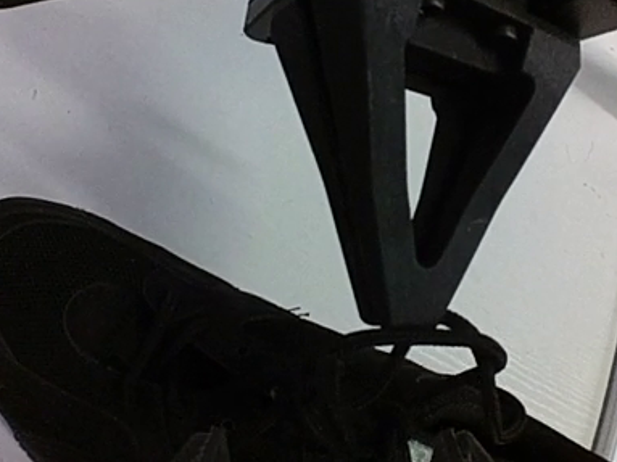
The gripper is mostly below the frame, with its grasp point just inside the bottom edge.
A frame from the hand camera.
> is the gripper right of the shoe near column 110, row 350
yes
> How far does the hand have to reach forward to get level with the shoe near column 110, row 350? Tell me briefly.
Looks like 5.7 cm.
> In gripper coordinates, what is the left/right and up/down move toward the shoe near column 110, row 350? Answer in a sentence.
The gripper should go 7.3 cm left and 3.1 cm down.
